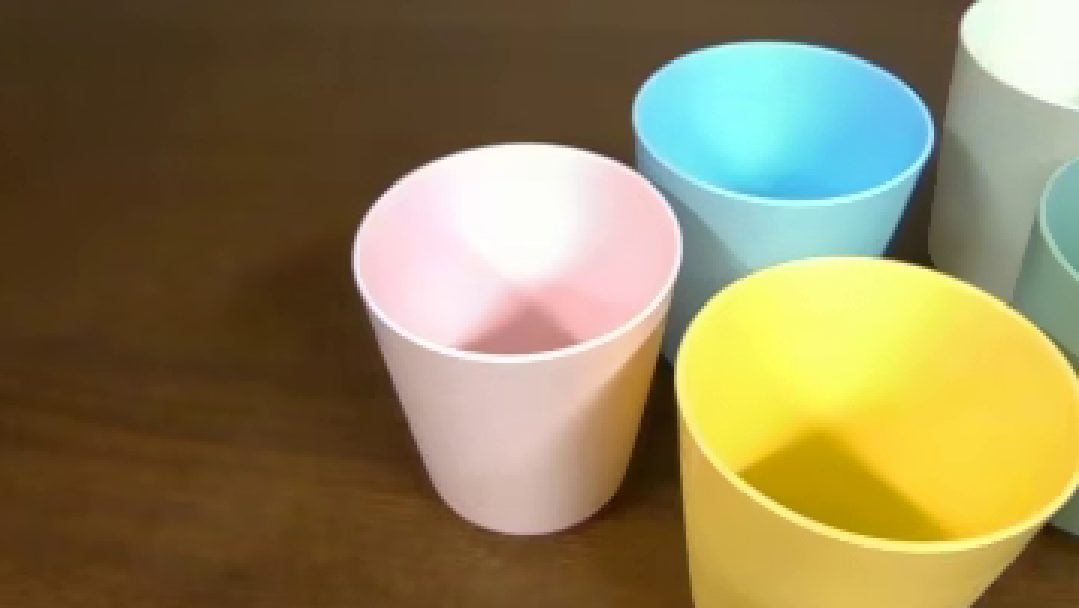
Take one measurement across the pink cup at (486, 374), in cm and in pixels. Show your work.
Real size ~ 9.6 cm
Edges: (454, 505), (543, 147)
Size in pixels = sqrt((543 - 454)**2 + (505 - 147)**2) = 369 px
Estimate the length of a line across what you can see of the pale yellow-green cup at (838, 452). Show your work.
Real size ~ 7.4 cm
Edges: (695, 317), (983, 589)
Size in pixels = sqrt((983 - 695)**2 + (589 - 317)**2) = 396 px
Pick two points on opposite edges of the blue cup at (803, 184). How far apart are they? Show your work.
Real size ~ 6.7 cm
Edges: (672, 204), (923, 167)
Size in pixels = sqrt((923 - 672)**2 + (204 - 167)**2) = 254 px
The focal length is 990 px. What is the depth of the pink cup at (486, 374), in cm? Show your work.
Depth = focal length * real size / size in pixels = 990 * 9.6 / 369 = 25.8 cm
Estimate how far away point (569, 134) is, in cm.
40.7
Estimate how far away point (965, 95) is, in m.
0.28
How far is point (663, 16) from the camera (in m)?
0.47
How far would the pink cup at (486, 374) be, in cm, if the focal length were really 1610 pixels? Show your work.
Depth = focal length * real size / size in pixels = 1610 * 9.6 / 369 = 41.9 cm
